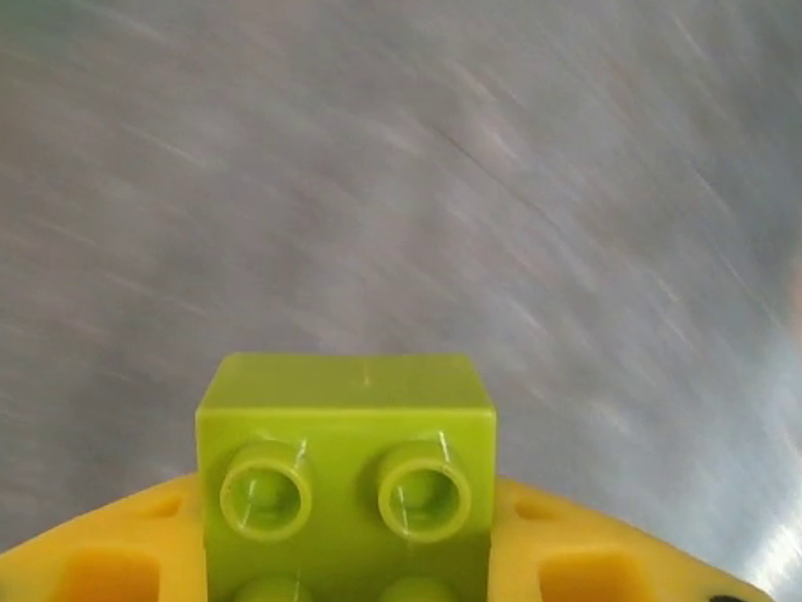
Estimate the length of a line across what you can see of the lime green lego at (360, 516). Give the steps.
True span: about 2.9 cm
Edges: (203, 516), (491, 516)
Span in the image = 491 - 203 = 288 px
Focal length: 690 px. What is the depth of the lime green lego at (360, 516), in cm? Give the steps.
Distance from the camera = focal length * true span / span in the image = 690 * 2.9 / 288 = 6.9 cm
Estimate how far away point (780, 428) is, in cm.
17.4
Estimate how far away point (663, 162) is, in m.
0.18
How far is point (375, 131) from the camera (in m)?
0.20
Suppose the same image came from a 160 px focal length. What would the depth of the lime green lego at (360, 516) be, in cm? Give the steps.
Distance from the camera = focal length * true span / span in the image = 160 * 2.9 / 288 = 1.6 cm
